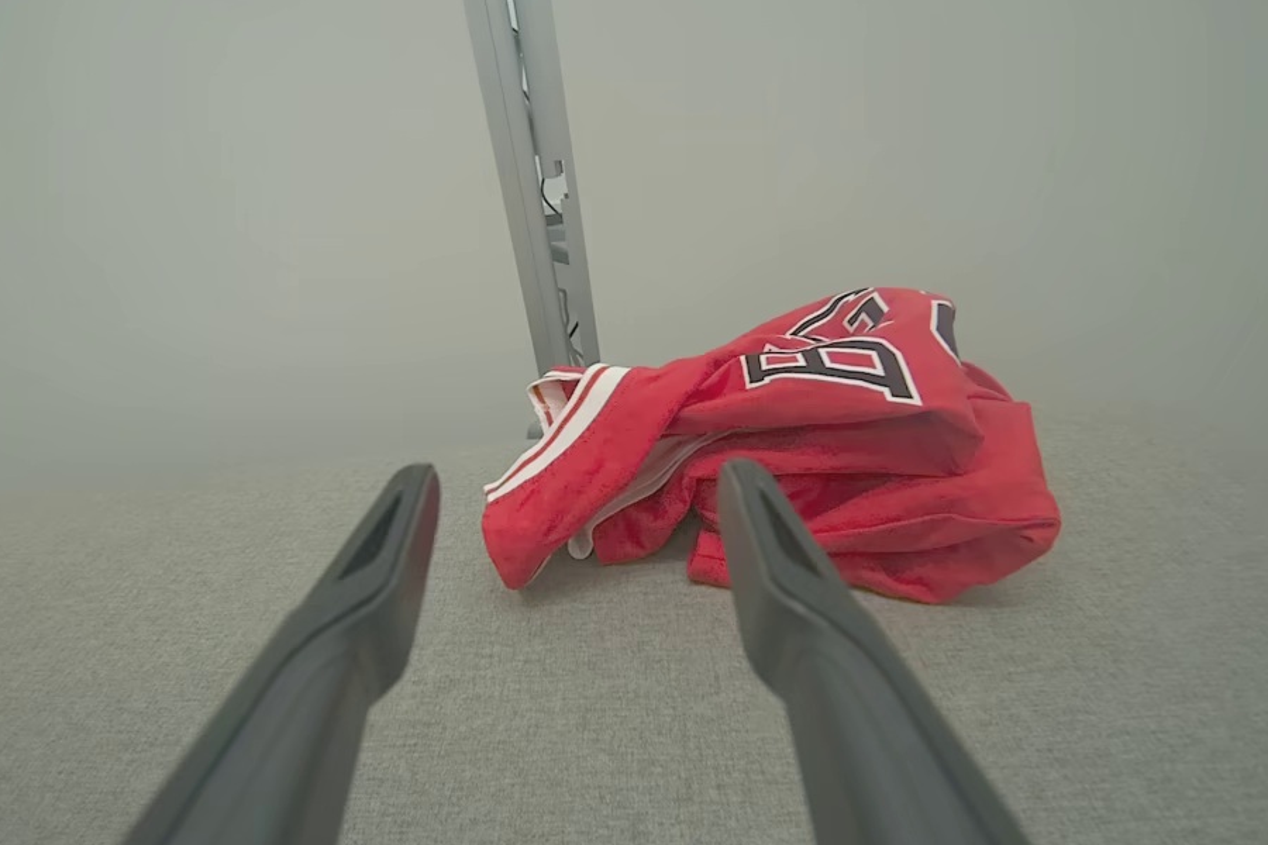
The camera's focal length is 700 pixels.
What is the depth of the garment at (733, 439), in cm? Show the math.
Real size: about 18.6 cm
Edges: (544, 433), (1038, 450)
Apparent size = sqrt((1038 - 544)^2 + (450 - 433)^2) = 494 px
Distance = focal length * real size / apparent size = 700 * 18.6 / 494 = 26.4 cm
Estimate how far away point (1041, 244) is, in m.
0.643
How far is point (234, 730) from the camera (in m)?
0.065
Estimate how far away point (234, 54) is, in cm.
62.7
